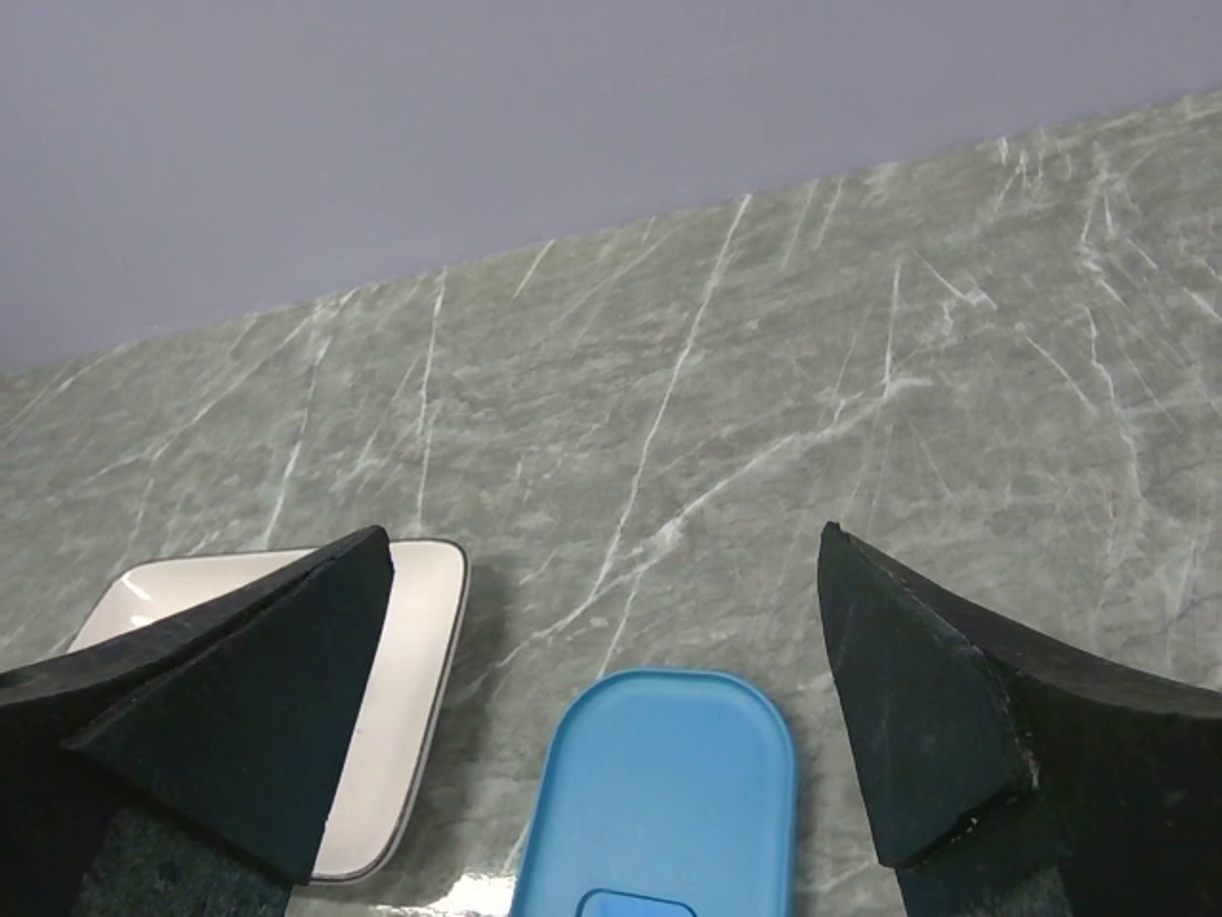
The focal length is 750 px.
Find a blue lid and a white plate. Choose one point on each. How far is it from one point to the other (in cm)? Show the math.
Blue lid: pixel (669, 791), depth: about 28.9 cm
White plate: pixel (405, 688), depth: about 34.3 cm
Offset in the image plane: about 12.0 cm
Depth offset = 34.3 - 28.9 = 5.4 cm
Straight-line distance = sqrt(offset in the image plane^2 + depth offset^2) = sqrt(12.0^2 + 5.4^2) = 13.2 cm
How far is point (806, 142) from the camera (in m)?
0.49
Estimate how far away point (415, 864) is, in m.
0.31
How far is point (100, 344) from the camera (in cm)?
71.9
